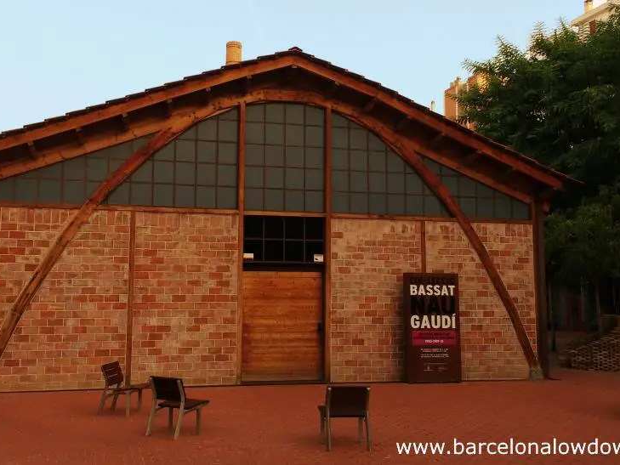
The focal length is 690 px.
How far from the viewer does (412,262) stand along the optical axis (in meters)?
16.0

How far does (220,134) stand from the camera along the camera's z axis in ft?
50.5

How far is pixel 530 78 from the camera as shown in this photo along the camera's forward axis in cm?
2439

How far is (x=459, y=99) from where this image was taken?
88.1 ft

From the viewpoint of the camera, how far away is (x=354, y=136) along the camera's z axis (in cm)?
1622

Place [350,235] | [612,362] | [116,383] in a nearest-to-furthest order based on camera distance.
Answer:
[116,383], [350,235], [612,362]

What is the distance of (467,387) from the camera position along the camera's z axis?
15.1 m

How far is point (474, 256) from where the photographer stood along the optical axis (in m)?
16.3

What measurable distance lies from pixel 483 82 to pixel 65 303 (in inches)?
869

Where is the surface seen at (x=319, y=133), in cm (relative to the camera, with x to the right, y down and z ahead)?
(21, -228, 1604)

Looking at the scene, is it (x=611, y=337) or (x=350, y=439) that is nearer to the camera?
(x=350, y=439)

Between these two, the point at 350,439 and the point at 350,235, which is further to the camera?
the point at 350,235

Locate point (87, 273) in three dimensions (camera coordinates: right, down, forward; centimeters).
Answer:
(-458, 84, 1404)

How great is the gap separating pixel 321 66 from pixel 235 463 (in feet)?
33.8

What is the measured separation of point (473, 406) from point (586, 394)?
10.9ft

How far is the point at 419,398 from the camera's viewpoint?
1333 centimetres

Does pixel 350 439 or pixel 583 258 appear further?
pixel 583 258

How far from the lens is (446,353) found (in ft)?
51.1

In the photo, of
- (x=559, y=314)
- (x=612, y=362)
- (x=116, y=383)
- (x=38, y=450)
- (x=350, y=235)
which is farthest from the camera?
(x=559, y=314)

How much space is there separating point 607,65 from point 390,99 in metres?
9.59

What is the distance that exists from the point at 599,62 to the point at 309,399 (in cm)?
1527

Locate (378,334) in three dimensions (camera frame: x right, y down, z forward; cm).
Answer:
(152, 229, 1564)

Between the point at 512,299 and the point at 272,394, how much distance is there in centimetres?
629
